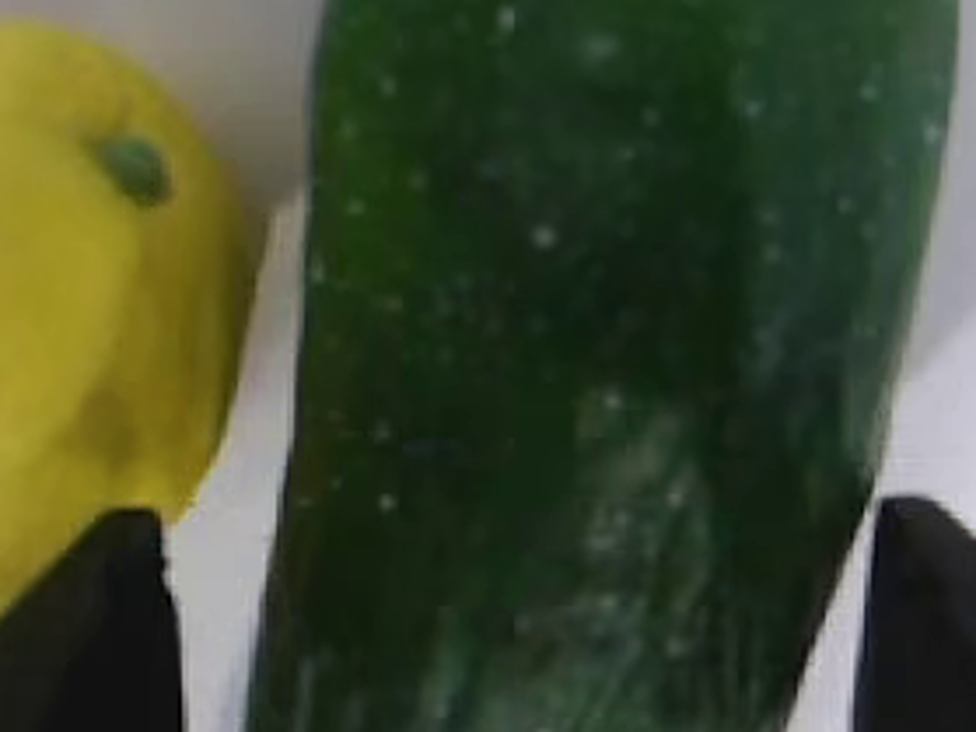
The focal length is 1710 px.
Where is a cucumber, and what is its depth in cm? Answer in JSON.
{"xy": [641, 29], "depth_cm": 10.0}
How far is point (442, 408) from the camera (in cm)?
10.9
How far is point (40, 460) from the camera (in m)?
0.124
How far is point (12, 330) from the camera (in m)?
0.119
